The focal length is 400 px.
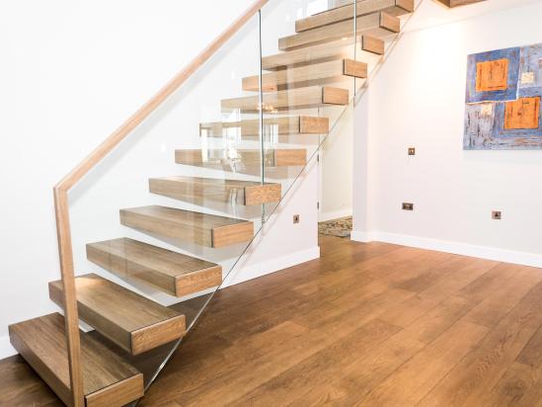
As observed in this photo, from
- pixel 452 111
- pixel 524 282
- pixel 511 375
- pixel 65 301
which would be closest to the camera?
pixel 65 301

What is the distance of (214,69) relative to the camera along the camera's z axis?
2.43 metres

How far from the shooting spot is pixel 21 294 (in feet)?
8.29

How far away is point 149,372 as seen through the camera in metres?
2.05

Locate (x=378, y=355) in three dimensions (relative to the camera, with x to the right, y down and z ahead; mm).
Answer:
(637, 896, 2374)

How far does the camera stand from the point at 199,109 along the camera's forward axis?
8.03 feet

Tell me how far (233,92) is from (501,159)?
3.07 meters

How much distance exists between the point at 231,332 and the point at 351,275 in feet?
5.07

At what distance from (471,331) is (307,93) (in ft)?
6.55

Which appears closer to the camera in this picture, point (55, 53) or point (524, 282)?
point (55, 53)

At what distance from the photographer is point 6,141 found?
2.39 metres

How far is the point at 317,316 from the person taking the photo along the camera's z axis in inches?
115

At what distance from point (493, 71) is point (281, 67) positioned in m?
2.52

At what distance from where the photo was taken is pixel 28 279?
8.33 ft

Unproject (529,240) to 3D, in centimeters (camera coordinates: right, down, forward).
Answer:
(261, 37, 402)

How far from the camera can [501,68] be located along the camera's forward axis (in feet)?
13.2

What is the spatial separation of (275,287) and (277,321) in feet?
2.24

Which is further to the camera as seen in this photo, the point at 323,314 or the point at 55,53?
the point at 323,314

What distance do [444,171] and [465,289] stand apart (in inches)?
63.9

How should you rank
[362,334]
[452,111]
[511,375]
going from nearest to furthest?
1. [511,375]
2. [362,334]
3. [452,111]

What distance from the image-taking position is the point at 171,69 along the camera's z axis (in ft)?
10.0

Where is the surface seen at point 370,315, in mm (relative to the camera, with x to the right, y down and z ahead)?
(728, 817, 2931)

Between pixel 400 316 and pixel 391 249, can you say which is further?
pixel 391 249
